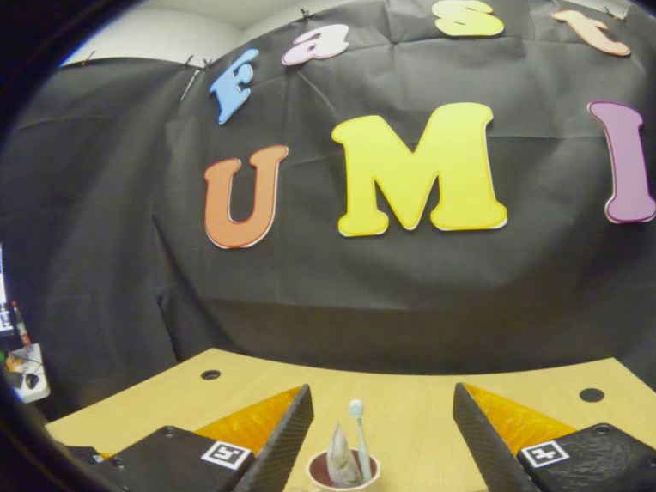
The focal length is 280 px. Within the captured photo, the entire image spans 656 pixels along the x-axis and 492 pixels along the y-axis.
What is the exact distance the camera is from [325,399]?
1.612ft

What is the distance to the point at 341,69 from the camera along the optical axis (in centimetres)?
62.6

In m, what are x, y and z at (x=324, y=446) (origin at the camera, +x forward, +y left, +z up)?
(0.332, 0.030, -0.366)

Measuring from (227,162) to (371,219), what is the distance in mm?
531

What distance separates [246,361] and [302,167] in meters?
0.62

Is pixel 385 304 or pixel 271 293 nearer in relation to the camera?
pixel 385 304

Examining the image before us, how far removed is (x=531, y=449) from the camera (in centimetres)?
4.5

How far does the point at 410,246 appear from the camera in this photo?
545mm

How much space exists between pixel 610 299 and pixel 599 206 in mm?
234

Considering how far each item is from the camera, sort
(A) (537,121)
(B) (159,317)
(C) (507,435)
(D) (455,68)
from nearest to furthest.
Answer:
(C) (507,435) → (A) (537,121) → (D) (455,68) → (B) (159,317)

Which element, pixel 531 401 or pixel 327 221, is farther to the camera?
pixel 327 221

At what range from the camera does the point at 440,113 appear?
0.51m

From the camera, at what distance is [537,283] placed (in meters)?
0.42

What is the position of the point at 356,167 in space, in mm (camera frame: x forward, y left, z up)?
(603, -59, 204)

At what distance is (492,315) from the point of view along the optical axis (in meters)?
0.47

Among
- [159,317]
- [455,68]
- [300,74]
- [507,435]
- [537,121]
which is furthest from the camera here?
[159,317]

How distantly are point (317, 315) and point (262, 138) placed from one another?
589mm

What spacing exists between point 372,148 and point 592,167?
1.598ft

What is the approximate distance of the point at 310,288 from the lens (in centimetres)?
64.0

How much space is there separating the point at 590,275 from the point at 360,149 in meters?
0.60

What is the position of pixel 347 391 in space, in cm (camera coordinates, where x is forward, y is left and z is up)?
(52.0, -2.7, -35.8)

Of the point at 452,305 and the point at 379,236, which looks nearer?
the point at 452,305

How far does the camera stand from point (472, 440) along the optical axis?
80mm
